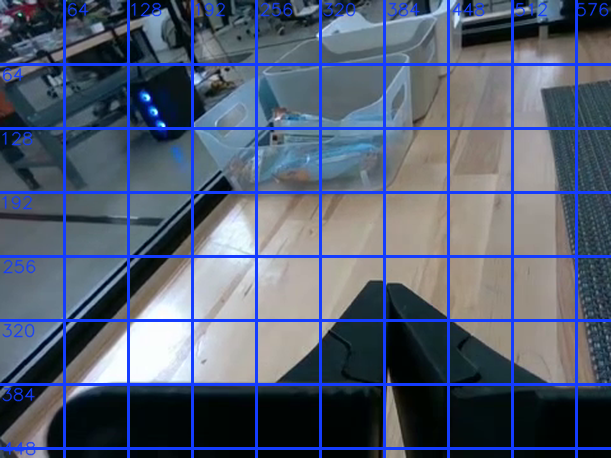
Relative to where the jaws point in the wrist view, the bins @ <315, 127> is 0.018 m up.
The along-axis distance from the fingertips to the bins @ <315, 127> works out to 0.279 m.
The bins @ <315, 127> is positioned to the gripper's left.
